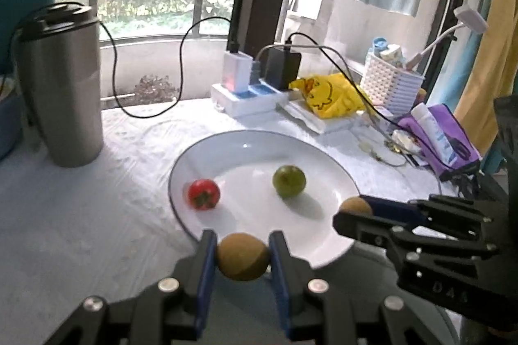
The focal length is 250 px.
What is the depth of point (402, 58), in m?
0.366
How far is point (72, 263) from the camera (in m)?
0.158
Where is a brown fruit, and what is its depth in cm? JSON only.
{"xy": [242, 257], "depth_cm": 10.3}
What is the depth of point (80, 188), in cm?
21.6
